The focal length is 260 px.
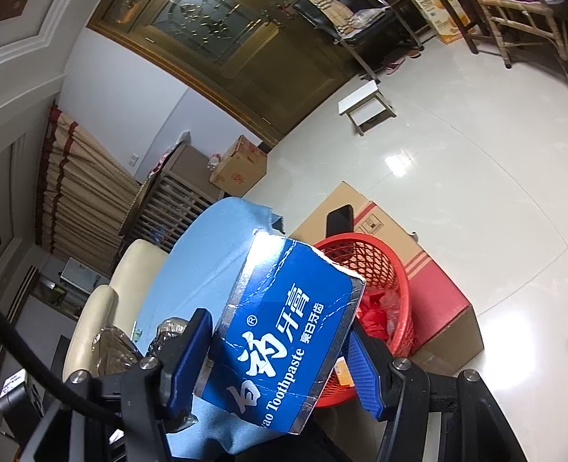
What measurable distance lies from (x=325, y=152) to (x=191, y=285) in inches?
56.38

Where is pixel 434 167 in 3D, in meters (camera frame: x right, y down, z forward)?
(0.660, -0.283, 0.951)

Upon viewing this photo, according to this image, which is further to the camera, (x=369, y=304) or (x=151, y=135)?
(x=151, y=135)

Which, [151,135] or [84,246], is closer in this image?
[151,135]

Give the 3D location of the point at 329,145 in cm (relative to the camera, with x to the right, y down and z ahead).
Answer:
(33.0, -61.8, 176.1)

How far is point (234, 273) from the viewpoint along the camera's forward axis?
1.522 feet

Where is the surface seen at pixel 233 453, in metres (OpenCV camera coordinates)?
(-0.072, 0.335, 0.269)

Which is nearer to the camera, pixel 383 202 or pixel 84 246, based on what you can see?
pixel 383 202

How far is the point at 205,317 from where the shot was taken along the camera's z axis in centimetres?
10.4

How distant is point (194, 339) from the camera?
0.087m

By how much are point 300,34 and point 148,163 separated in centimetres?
219.5

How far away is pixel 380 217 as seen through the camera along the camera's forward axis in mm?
506

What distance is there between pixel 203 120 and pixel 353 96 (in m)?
1.662

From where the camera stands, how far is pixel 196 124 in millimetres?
2417

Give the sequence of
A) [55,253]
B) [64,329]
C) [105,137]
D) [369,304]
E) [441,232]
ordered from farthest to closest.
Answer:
[55,253] → [64,329] → [105,137] → [441,232] → [369,304]

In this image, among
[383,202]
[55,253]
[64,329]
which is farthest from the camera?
[55,253]

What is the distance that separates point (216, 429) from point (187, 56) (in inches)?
107.93

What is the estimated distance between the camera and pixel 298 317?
3.94 inches

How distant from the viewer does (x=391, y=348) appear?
220 millimetres

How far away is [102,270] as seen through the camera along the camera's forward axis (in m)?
3.708

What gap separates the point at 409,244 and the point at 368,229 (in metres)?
0.109

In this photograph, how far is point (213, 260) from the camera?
0.579 metres

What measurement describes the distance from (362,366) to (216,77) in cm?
268.6
